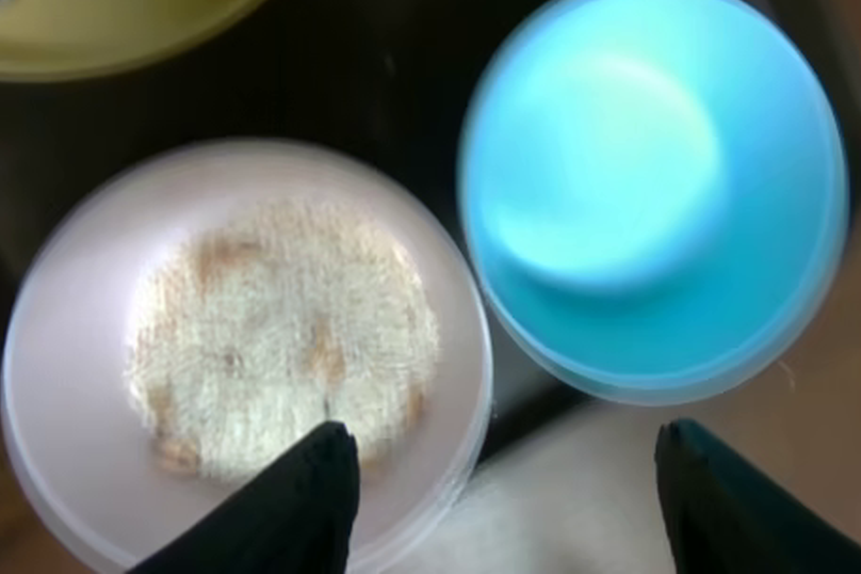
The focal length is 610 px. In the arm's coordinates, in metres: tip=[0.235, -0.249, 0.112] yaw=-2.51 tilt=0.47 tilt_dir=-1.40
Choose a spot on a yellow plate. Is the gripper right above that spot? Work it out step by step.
Yellow plate: at (97, 19)
Going straight down, the gripper lands at: (428, 331)
Error right in the image ≈ -0.097 m
Error up in the image ≈ 0.092 m
Image right, in the arm's axes = (cos(yaw), sin(yaw)) = (cos(-2.51), sin(-2.51)) = (-0.807, -0.590)
Image up, in the arm's axes = (-sin(yaw), cos(yaw)) = (0.590, -0.807)
Move = error right × image right + error up × image up = -0.097 × (-0.807, -0.590) + 0.092 × (0.590, -0.807) = (0.133, -0.017) m
Target = tip + move = (0.235, -0.249) + (0.133, -0.017) = (0.368, -0.266) m
Length of the move = √(0.133² + (-0.017)²) = 0.134 m
Lined up (within 0.02 m)? 0.134 ≥ 0.02, so no
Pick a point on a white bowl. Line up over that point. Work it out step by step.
White bowl: at (113, 507)
Going straight down, the gripper lands at: (428, 331)
Error right in the image ≈ -0.087 m
Error up in the image ≈ -0.045 m
Image right, in the arm's axes = (cos(yaw), sin(yaw)) = (cos(-2.51), sin(-2.51)) = (-0.807, -0.590)
Image up, in the arm's axes = (-sin(yaw), cos(yaw)) = (0.590, -0.807)
Move = error right × image right + error up × image up = -0.087 × (-0.807, -0.590) + (-0.045) × (0.590, -0.807) = (0.044, 0.088) m
Target = tip + move = (0.235, -0.249) + (0.044, 0.088) = (0.279, -0.161) m
Length of the move = √(0.044² + 0.088²) = 0.098 m
Lined up already (within 0.02 m)? 0.098 ≥ 0.02, so no
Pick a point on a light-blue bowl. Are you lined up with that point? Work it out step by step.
Light-blue bowl: at (654, 191)
Going straight down, the gripper lands at: (428, 331)
Error right in the image ≈ 0.082 m
Error up in the image ≈ 0.046 m
Image right, in the arm's axes = (cos(yaw), sin(yaw)) = (cos(-2.51), sin(-2.51)) = (-0.807, -0.590)
Image up, in the arm's axes = (-sin(yaw), cos(yaw)) = (0.590, -0.807)
Move = error right × image right + error up × image up = 0.082 × (-0.807, -0.590) + 0.046 × (0.590, -0.807) = (-0.039, -0.086) m
Target = tip + move = (0.235, -0.249) + (-0.039, -0.086) = (0.196, -0.335) m
Length of the move = √((-0.039)² + (-0.086)²) = 0.094 m
Lined up (within 0.02 m)? 0.094 ≥ 0.02, so no
